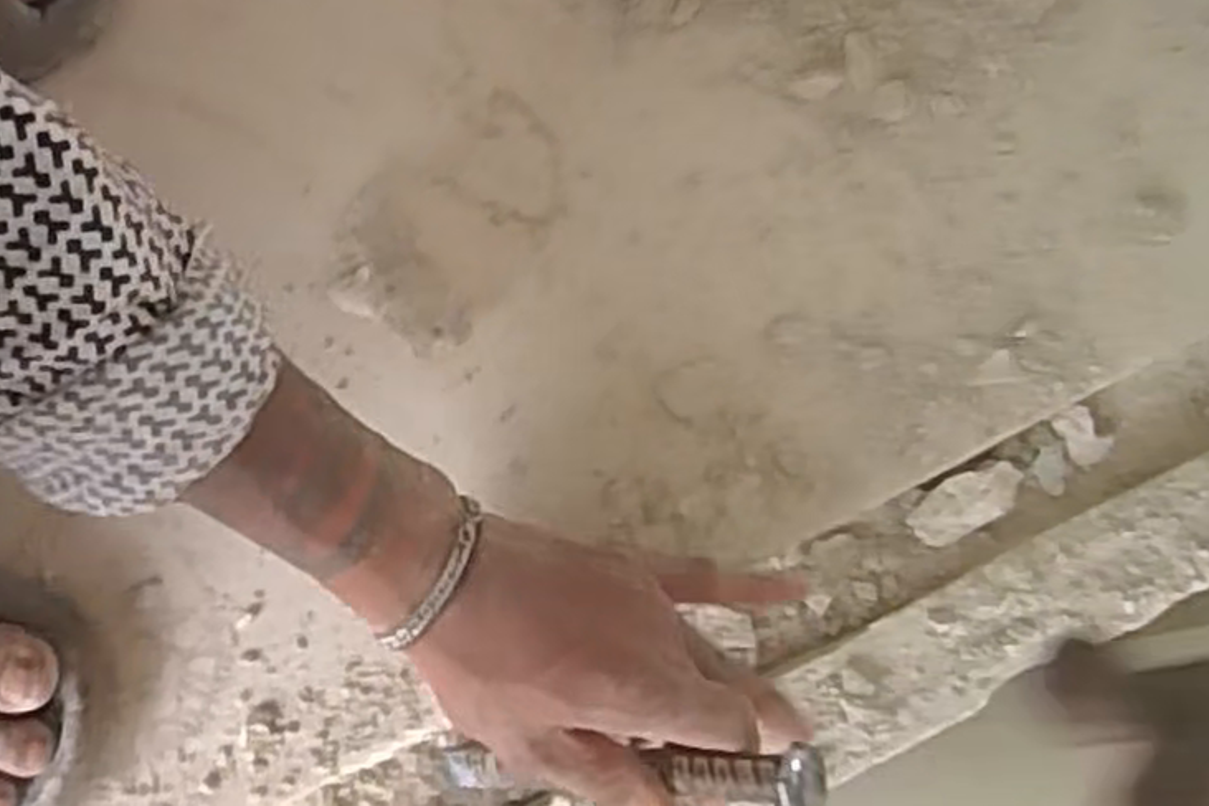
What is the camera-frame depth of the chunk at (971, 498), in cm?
50.0
